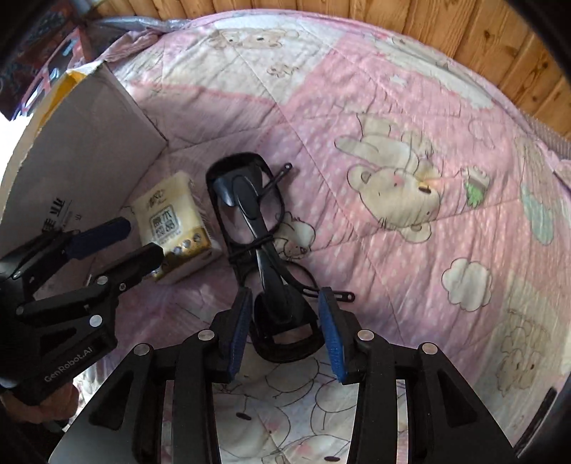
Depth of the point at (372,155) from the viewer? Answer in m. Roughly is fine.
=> I'd say 0.17 m.
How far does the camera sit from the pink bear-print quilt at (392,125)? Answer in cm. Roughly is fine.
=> Roughly 17 cm.
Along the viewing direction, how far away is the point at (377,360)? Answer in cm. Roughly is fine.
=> 6 cm.
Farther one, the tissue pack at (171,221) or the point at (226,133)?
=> The point at (226,133), I'd say.
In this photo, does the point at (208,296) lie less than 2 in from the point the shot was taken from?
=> no
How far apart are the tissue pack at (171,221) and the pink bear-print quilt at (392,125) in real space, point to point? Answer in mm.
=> Straight line: 210 mm.
